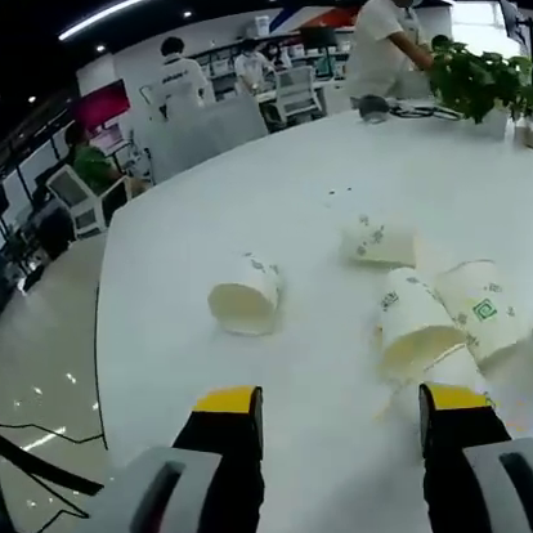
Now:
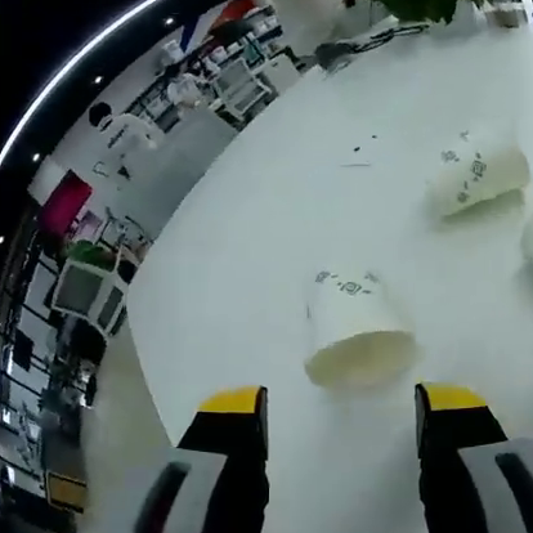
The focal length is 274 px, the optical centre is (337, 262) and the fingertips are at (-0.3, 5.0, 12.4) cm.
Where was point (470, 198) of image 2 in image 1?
[366, 254]
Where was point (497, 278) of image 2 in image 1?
[354, 312]
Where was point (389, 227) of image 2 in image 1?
[312, 251]
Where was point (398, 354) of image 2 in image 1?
[265, 320]
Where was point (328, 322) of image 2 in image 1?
[232, 274]
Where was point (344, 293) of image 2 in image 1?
[249, 265]
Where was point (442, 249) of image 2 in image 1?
[334, 279]
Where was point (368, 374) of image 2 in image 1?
[242, 322]
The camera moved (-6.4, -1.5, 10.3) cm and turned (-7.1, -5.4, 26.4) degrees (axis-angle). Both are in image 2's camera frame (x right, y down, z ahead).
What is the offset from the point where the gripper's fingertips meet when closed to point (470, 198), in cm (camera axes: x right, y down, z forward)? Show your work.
In image 1: (366, 254)
Lens distortion: too large to triangulate
Estimated depth ≈ 20.0 cm
Right of the camera ≈ 10.9 cm
Down from the camera ≈ -5.2 cm
From the fingertips = (right, down, depth) - fingertips = (10.9, -5.2, 20.0) - (-0.3, 5.0, 12.4) = (11.2, -10.2, 7.6) cm
Between the fingers? no
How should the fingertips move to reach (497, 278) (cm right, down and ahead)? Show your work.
In image 1: (354, 312)
Lens distortion: too large to triangulate
Estimated depth ≈ 18.4 cm
Right of the camera ≈ 12.3 cm
Down from the camera ≈ 1.3 cm
From the fingertips = (right, down, depth) - fingertips = (12.3, 1.3, 18.4) - (-0.3, 5.0, 12.4) = (12.6, -3.7, 6.0) cm
Between the fingers? no
